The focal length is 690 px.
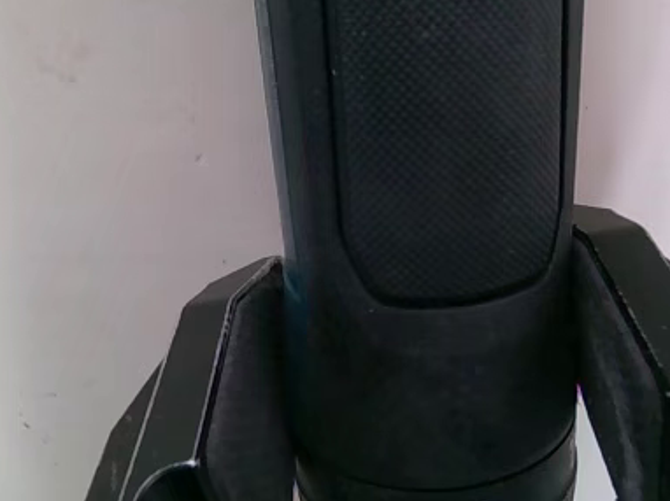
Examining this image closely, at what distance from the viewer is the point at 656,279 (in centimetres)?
7.0

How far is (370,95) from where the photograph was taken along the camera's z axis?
69 millimetres

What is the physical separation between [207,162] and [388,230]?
0.120 ft

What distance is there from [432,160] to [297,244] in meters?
0.02

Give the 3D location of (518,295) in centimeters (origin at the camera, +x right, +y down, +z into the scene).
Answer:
(2.0, 0.5, 7.5)

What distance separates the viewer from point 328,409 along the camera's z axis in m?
0.08

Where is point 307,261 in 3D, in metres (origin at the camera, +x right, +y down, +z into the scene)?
(-0.003, 0.001, 0.078)

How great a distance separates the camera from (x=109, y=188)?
4.02 inches

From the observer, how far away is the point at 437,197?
7.2cm

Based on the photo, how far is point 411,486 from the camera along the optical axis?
0.08 meters

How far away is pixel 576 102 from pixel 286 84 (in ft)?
0.11

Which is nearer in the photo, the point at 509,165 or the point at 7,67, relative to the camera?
the point at 509,165

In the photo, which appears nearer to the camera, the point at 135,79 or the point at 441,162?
the point at 441,162

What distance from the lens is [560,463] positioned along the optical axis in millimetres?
87

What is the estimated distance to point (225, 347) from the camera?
0.245ft

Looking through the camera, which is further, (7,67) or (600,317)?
(7,67)

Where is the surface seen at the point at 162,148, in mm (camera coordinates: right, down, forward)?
(-25, -15, 99)

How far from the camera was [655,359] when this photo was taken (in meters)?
0.06

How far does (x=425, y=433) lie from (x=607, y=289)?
27 millimetres

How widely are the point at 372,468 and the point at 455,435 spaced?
0.035ft
